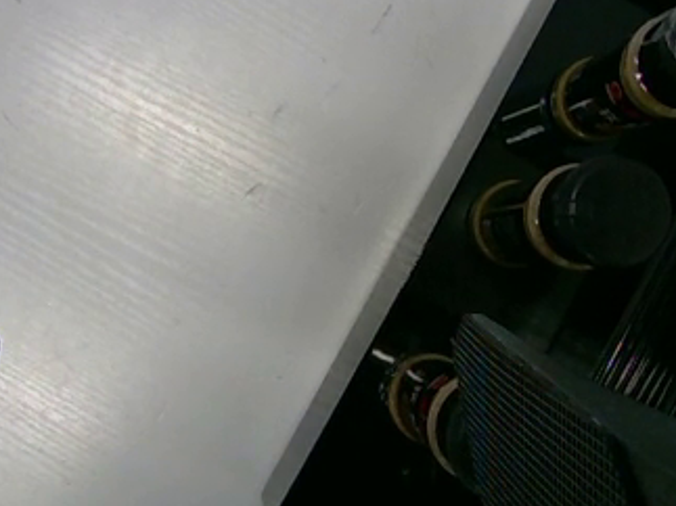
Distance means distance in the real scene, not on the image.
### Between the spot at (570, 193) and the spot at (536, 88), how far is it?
0.120 meters

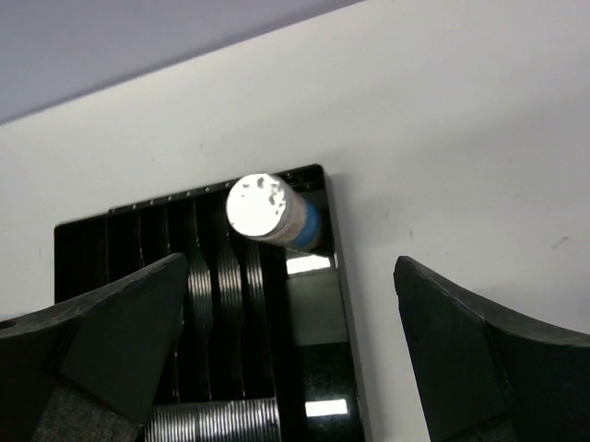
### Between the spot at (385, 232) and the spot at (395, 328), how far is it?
0.110 meters

